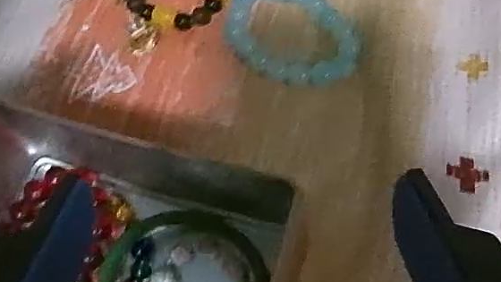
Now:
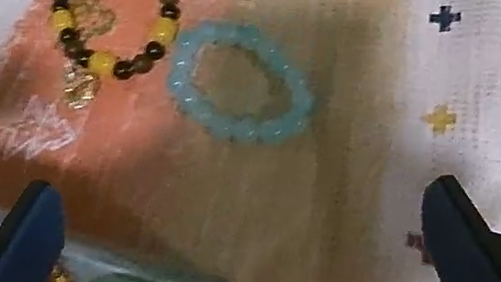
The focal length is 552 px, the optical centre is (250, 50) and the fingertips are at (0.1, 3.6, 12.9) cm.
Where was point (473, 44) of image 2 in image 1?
out of view
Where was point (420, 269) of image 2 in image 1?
[459, 196]
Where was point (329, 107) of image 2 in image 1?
[374, 54]
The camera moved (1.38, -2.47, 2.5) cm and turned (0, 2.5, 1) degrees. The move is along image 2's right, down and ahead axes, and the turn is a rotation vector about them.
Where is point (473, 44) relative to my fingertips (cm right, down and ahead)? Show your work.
Same point in image 1: out of view, so can't triangulate
Depth by eye ≈ 25.4 cm
Right of the camera ≈ 10.9 cm
Down from the camera ≈ -0.3 cm
Offset = (right, down, depth) - fingertips = (10.9, -0.3, 25.4) - (0.1, 3.6, 12.9) = (10.8, -3.9, 12.5) cm
Between the fingers? no
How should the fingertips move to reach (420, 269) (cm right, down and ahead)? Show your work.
Same point in image 1: (459, 196)
Lens distortion: too large to triangulate
Depth by eye ≈ 19.9 cm
Right of the camera ≈ 6.7 cm
Down from the camera ≈ 8.6 cm
Offset = (right, down, depth) - fingertips = (6.7, 8.6, 19.9) - (0.1, 3.6, 12.9) = (6.6, 5.0, 7.0) cm
Between the fingers? no
